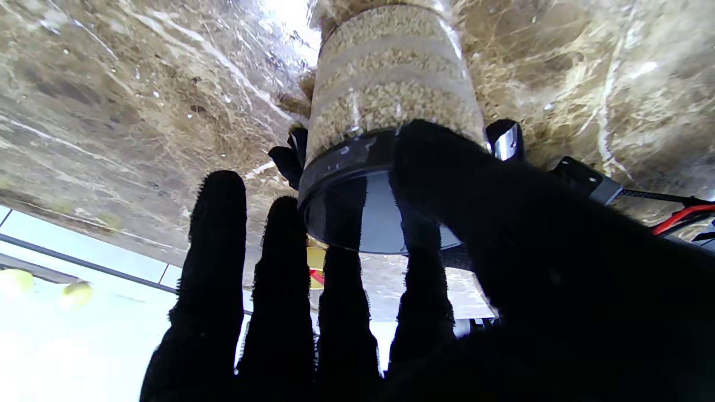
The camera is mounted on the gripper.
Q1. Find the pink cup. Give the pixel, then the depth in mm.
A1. The camera can't see the pink cup from here.

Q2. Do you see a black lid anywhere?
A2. yes

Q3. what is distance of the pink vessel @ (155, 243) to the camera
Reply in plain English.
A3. I don't see the pink vessel anywhere in the frame.

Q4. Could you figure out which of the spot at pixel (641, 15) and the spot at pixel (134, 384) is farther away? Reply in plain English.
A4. Given the spot at pixel (641, 15) and the spot at pixel (134, 384), the farther one from the lens is the spot at pixel (134, 384).

